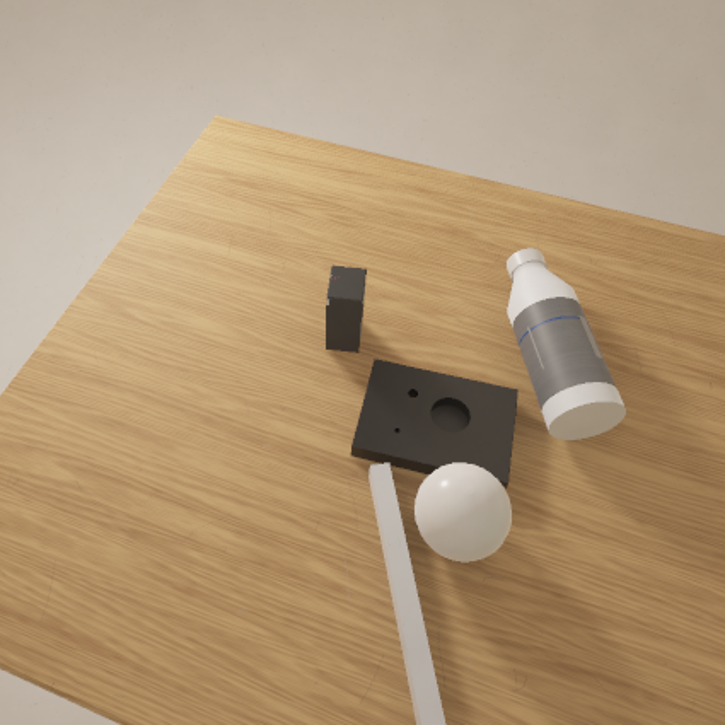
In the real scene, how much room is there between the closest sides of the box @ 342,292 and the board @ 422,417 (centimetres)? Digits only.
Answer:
2
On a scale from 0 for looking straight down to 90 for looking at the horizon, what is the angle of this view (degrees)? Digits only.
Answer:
34
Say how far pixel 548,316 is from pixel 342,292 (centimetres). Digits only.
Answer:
15
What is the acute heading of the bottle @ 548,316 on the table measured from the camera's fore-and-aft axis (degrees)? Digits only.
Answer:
12
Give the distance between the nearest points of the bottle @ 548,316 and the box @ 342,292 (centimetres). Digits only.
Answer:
11
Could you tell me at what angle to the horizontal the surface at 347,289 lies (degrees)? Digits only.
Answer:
1
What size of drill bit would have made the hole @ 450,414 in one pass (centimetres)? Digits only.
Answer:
3
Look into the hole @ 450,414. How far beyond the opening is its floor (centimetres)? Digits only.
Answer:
1
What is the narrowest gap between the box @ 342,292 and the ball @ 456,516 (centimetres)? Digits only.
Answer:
12
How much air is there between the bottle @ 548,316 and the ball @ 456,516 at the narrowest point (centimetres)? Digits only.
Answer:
6
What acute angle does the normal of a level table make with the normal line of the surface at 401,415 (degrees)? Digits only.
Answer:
0
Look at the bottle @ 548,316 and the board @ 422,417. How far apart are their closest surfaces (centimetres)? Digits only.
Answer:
1
